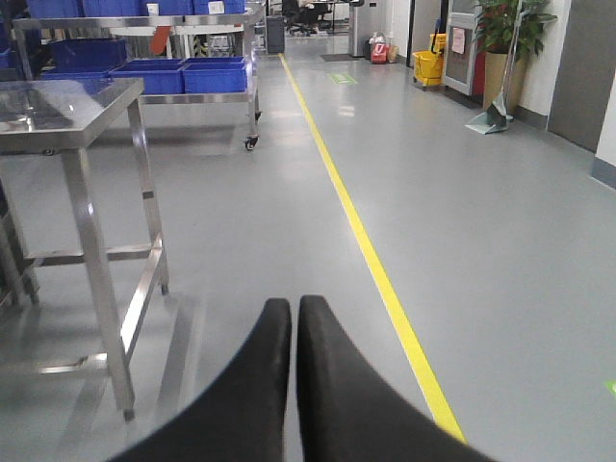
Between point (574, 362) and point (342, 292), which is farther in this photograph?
point (342, 292)

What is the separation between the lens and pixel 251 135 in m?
3.284

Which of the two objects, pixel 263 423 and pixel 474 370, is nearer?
pixel 263 423

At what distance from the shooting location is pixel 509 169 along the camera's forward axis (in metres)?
2.834

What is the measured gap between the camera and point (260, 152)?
10.549 ft

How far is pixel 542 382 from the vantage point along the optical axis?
133.2 cm

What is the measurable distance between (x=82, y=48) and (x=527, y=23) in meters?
3.148

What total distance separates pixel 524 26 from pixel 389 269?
257.2 centimetres

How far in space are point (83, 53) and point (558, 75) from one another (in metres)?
3.299

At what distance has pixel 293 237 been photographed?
6.961ft

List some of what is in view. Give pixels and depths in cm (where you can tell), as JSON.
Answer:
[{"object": "rack", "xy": [205, 98], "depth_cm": 318.1}, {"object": "yellow bucket", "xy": [428, 65]}, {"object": "potted plant", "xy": [528, 33], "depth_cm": 347.5}]

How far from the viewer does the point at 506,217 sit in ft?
7.467

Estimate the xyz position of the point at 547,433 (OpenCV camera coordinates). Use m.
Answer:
(0.607, 0.547, 1.180)

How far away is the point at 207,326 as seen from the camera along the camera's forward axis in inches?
61.76

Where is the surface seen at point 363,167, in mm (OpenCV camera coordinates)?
(390, -262, 2907)

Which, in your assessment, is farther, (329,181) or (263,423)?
(329,181)

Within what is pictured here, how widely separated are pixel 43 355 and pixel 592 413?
1548 mm

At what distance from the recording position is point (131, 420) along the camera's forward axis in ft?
4.056
